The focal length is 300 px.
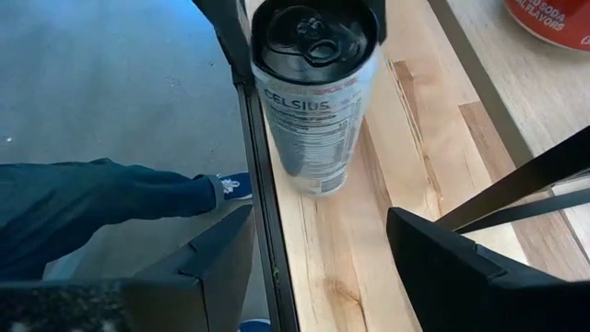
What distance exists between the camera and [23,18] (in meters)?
1.67

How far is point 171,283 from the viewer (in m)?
0.05

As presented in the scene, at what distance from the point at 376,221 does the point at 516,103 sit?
15.3 centimetres

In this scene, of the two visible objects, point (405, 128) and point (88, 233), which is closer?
point (405, 128)

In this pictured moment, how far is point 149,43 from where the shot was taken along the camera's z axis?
1503 mm

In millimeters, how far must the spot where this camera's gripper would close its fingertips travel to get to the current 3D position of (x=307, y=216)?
151

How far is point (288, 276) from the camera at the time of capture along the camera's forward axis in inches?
9.55

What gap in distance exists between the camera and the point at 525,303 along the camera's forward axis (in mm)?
51

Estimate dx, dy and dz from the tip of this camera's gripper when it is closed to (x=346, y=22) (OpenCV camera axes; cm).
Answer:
(0.9, -7.8, 1.5)

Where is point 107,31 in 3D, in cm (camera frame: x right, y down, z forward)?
(-102.3, -71.0, 156.6)

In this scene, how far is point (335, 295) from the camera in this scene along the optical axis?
23.4 cm

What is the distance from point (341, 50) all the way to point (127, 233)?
4.097 feet

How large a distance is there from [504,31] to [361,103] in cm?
6.9

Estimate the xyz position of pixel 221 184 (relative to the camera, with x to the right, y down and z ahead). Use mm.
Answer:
(-294, 71, 1117)

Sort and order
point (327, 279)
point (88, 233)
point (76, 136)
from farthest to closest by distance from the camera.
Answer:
1. point (76, 136)
2. point (88, 233)
3. point (327, 279)

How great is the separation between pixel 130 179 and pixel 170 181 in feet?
0.48

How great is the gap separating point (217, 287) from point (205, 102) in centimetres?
137.3

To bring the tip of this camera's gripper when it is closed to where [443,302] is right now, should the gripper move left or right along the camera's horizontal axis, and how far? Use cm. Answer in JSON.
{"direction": "right", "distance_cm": 2.5}

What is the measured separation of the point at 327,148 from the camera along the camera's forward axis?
16.5cm

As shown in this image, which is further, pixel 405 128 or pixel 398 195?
pixel 405 128

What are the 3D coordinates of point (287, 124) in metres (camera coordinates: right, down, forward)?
(-0.006, -0.020, 0.146)

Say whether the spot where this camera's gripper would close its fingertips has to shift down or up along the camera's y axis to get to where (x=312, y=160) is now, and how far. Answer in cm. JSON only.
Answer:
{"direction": "up", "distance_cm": 2.2}

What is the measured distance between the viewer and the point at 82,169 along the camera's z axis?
25.82 inches

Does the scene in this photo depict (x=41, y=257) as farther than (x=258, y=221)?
Yes

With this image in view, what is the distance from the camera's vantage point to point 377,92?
296 millimetres

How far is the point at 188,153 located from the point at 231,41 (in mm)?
1061

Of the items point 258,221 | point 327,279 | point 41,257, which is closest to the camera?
point 327,279
